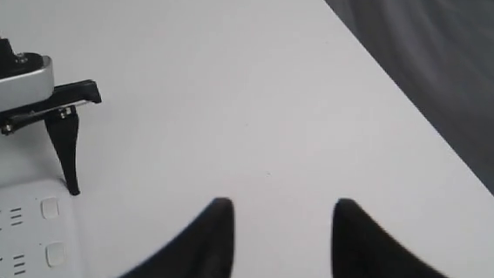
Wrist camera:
lateral offset of the power strip from the gripper fingers? Left: 18.6 centimetres
How far must I push the gripper forward so the fingertips line up with the power strip? 18.8 centimetres
